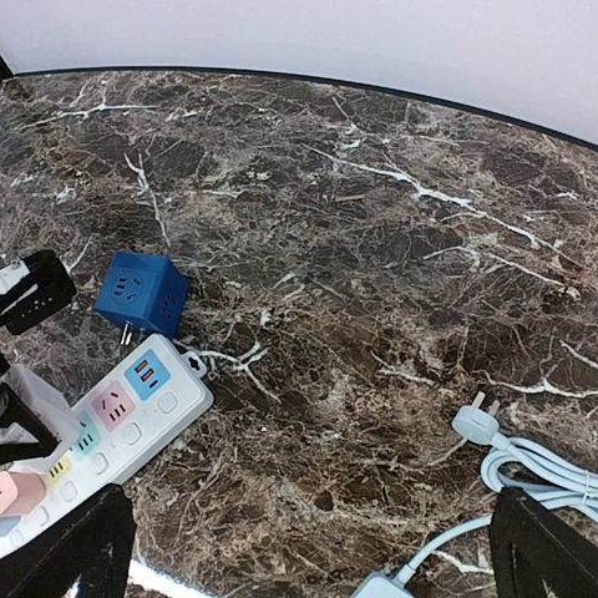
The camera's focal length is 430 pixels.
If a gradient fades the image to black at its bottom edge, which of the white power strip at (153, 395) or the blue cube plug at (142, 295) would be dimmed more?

the white power strip

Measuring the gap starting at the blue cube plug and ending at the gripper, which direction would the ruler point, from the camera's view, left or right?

right

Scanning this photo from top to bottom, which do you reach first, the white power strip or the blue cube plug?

the blue cube plug

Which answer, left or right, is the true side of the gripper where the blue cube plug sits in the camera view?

left

